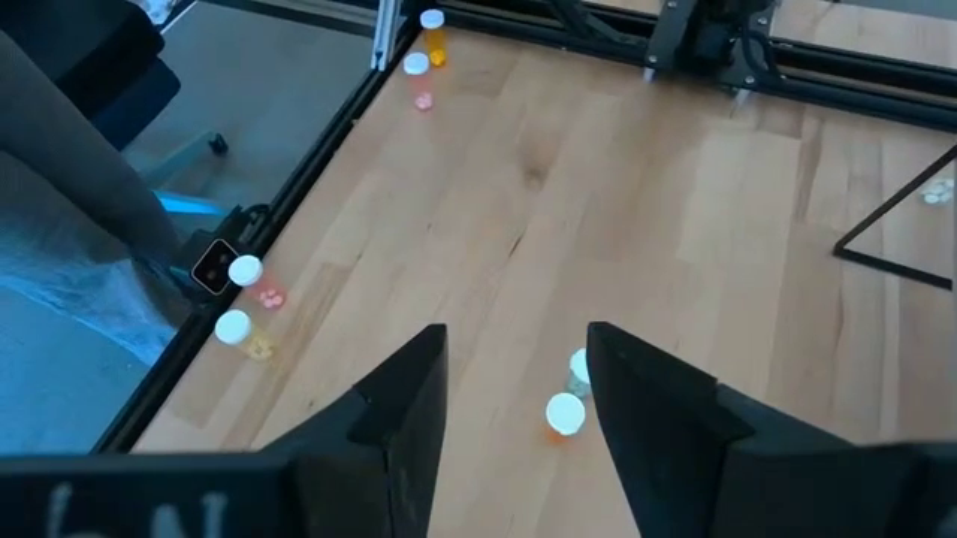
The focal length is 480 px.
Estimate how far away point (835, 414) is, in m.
0.373
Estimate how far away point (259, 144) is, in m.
1.694
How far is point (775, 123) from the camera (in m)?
0.521
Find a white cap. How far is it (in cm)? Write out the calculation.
Position in the image: (565, 408)
Edges: (549, 403), (582, 424)
Size in the image = √((582 − 549)² + (424 − 403)²) = 39 px
True size ≈ 2.6 cm
Distance = focal length × true size / size in the image = 480 × 2.6 / 39 = 32.0 cm
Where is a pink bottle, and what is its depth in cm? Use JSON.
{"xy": [247, 275], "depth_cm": 40.7}
